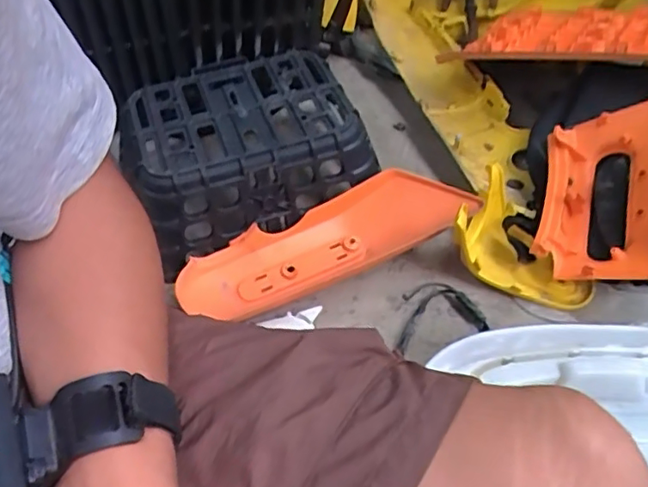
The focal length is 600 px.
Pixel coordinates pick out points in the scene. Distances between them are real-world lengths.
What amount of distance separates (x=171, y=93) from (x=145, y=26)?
10.9cm

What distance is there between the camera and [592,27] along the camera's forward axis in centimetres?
83.7

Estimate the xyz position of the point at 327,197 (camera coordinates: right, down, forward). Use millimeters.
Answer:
(4, -53, 695)

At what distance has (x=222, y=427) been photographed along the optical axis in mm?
297

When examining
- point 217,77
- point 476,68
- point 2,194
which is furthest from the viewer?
point 476,68

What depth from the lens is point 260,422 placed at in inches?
11.42

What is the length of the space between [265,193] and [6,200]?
0.38 m

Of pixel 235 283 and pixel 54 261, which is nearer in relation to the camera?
pixel 54 261

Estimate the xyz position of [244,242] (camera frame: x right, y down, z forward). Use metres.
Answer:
(-0.089, -0.001, 0.674)

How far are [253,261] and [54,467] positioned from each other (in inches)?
15.98

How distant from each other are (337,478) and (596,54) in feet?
2.14

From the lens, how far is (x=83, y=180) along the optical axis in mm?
340

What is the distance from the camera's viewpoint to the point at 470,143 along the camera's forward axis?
0.78 metres

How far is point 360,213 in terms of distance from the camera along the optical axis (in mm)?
687

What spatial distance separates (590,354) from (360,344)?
32.2 cm

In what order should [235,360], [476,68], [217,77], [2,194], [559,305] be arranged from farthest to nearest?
[476,68]
[217,77]
[559,305]
[235,360]
[2,194]

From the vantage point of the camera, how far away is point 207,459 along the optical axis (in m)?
0.29

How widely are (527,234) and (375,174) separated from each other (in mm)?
184

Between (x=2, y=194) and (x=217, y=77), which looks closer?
(x=2, y=194)

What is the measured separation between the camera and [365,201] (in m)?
0.69

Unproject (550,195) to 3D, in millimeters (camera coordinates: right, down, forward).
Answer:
(253, -53, 670)

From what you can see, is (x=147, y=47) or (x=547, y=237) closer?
(x=547, y=237)

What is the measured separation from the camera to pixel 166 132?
2.214 ft
